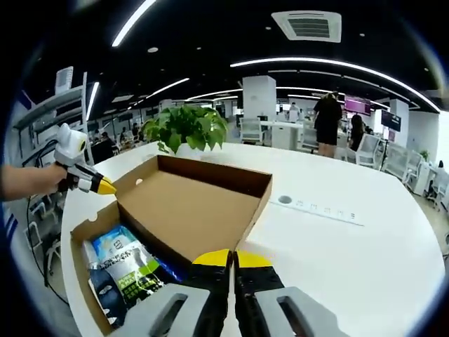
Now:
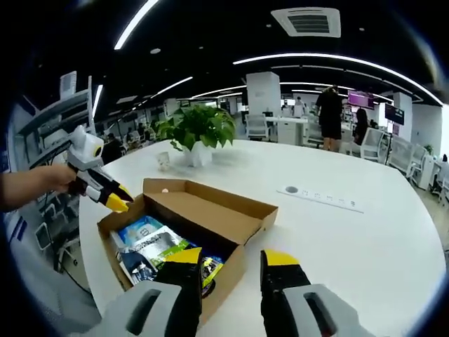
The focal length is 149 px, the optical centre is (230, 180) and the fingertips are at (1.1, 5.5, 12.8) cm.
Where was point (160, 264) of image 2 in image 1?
[126, 287]
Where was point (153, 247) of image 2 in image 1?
[122, 265]
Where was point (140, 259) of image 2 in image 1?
[107, 279]
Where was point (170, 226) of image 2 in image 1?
[141, 241]
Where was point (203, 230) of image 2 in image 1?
[171, 253]
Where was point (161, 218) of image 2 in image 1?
[134, 230]
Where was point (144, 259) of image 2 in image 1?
[111, 279]
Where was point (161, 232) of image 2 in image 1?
[132, 247]
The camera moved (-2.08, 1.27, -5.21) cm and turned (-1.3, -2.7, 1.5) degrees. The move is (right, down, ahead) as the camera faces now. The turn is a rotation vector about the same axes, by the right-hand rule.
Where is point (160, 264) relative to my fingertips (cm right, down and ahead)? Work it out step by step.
Same point in image 1: (126, 287)
Lens distortion: too large to triangulate
Estimated depth ~ 18.1 cm
Right of the camera ~ -10.7 cm
Down from the camera ~ 12.7 cm
Offset = (right, down, depth) - fingertips = (-10.7, 12.7, 18.1) - (1.1, 5.5, 12.8) = (-11.8, 7.2, 5.3) cm
Would closing now pinch that exact spot? no
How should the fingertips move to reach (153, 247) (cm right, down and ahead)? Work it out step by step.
Same point in image 1: (122, 265)
Lens distortion: too large to triangulate
Estimated depth ~ 21.2 cm
Right of the camera ~ -13.4 cm
Down from the camera ~ 11.5 cm
Offset = (right, down, depth) - fingertips = (-13.4, 11.5, 21.2) - (1.1, 5.5, 12.8) = (-14.5, 6.0, 8.4) cm
Would closing now pinch that exact spot? no
